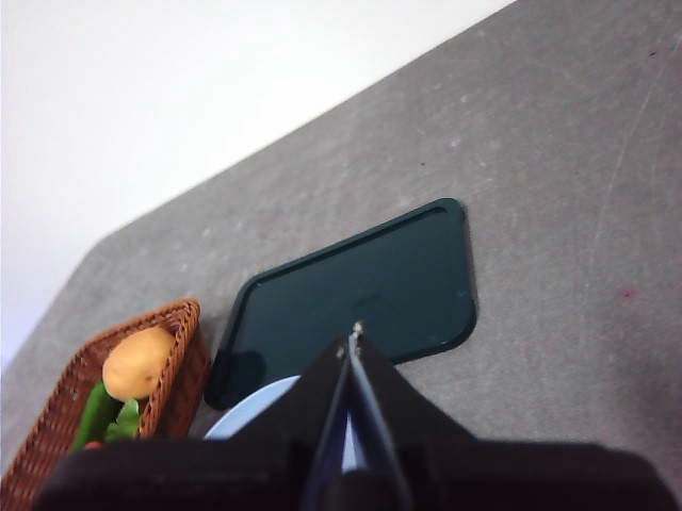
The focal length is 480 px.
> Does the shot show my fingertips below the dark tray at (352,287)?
yes
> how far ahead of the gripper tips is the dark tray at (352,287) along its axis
roughly 289 mm
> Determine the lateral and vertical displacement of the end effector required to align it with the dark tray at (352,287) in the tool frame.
right: 2 mm; down: 114 mm
